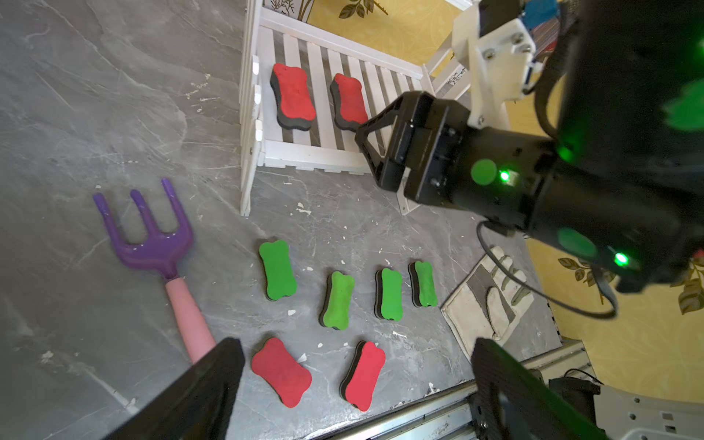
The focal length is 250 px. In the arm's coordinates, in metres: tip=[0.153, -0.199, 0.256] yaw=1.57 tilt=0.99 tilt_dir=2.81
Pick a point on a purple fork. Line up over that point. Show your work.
Purple fork: at (157, 254)
Where the gripper would land: (262, 343)
Offset right in the picture ≈ -0.128 m
Offset up in the picture ≈ 0.086 m
Picture right, in the arm's axes = (cos(yaw), sin(yaw)) = (cos(1.57), sin(1.57)) = (0.001, 1.000)
Picture up, in the arm's axes = (-sin(yaw), cos(yaw)) = (-1.000, 0.001)
Move = offset right · picture right + offset up · picture up = -0.128 · (0.001, 1.000) + 0.086 · (-1.000, 0.001) = (-0.086, -0.128) m
Target = tip + move = (0.153, -0.199) + (-0.086, -0.128) = (0.067, -0.327) m
Distance to move = √((-0.086)² + (-0.128)²) = 0.154 m
Lined up before moving (within 0.02 m)? 0.154 ≥ 0.02, so no
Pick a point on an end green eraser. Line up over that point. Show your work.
End green eraser: at (419, 268)
Where the gripper would land: (262, 343)
Offset right in the picture ≈ 0.243 m
Offset up in the picture ≈ 0.109 m
Picture right, in the arm's axes = (cos(yaw), sin(yaw)) = (cos(1.57), sin(1.57)) = (0.001, 1.000)
Picture up, in the arm's axes = (-sin(yaw), cos(yaw)) = (-1.000, 0.001)
Move = offset right · picture right + offset up · picture up = 0.243 · (0.001, 1.000) + 0.109 · (-1.000, 0.001) = (-0.109, 0.243) m
Target = tip + move = (0.153, -0.199) + (-0.109, 0.243) = (0.044, 0.044) m
Distance to move = √((-0.109)² + 0.243²) = 0.266 m
Lined up before moving (within 0.02 m)? 0.266 ≥ 0.02, so no
